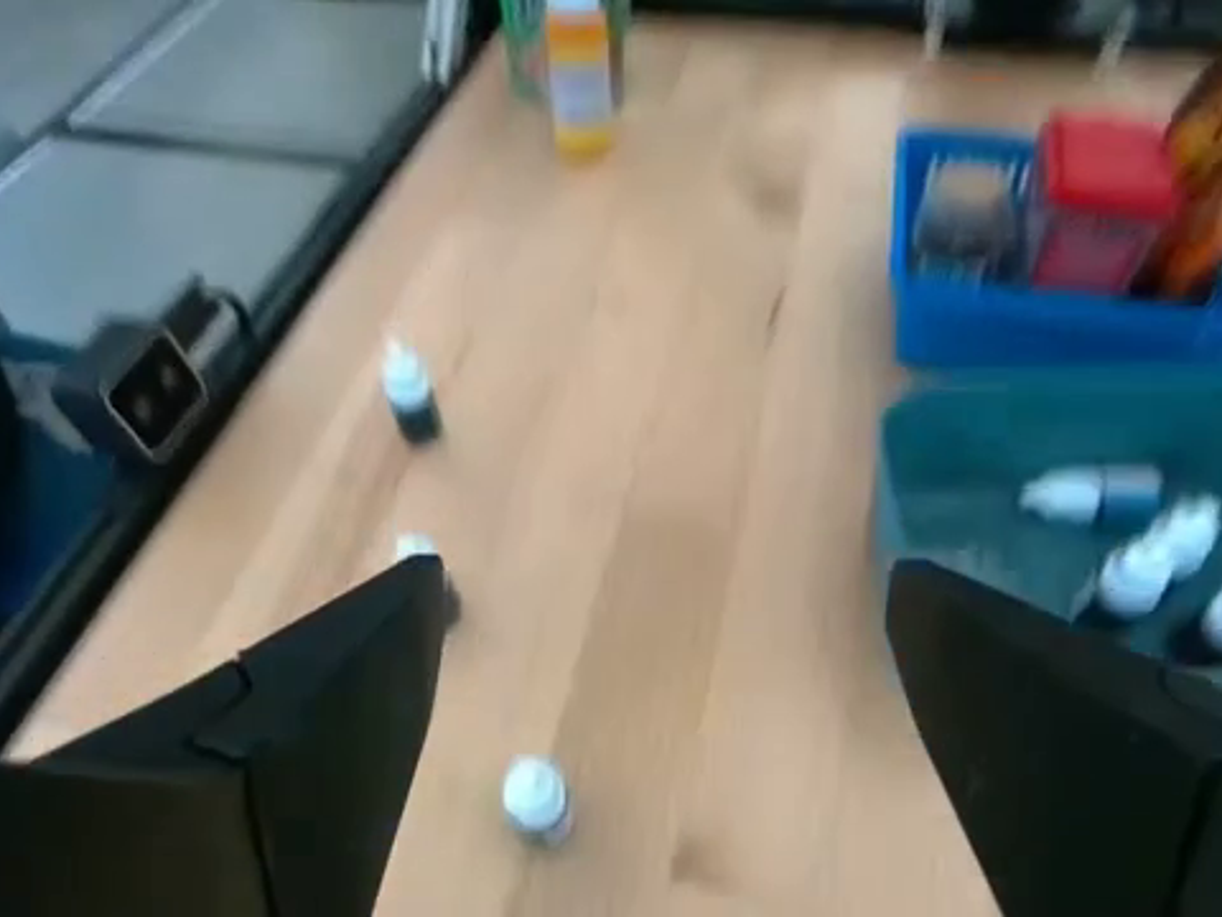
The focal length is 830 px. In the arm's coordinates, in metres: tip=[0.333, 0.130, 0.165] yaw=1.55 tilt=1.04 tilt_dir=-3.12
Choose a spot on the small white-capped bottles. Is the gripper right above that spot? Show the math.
Small white-capped bottles: at (411, 390)
Spot straight below the gripper: (677, 888)
Gap right in the picture ≈ -0.098 m
Gap up in the picture ≈ 0.179 m
Picture right, in the arm's axes = (cos(yaw), sin(yaw)) = (cos(1.55), sin(1.55)) = (0.021, 1.000)
Picture up, in the arm's axes = (-sin(yaw), cos(yaw)) = (-1.000, 0.021)
Move = gap right · picture right + gap up · picture up = -0.098 · (0.021, 1.000) + 0.179 · (-1.000, 0.021) = (-0.181, -0.094) m
Target = tip + move = (0.333, 0.130) + (-0.181, -0.094) = (0.152, 0.036) m
Length of the move = √((-0.181)² + (-0.094)²) = 0.204 m
Lined up (within 0.02 m)? 0.204 ≥ 0.02, so no
